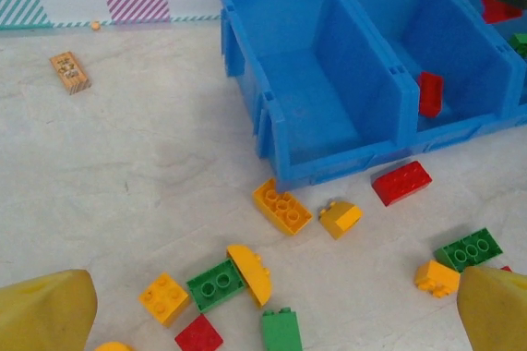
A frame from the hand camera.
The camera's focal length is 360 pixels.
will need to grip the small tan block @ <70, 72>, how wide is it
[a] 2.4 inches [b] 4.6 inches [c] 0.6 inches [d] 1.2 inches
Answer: d
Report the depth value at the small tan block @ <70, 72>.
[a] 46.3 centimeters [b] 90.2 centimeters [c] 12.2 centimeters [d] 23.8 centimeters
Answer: a
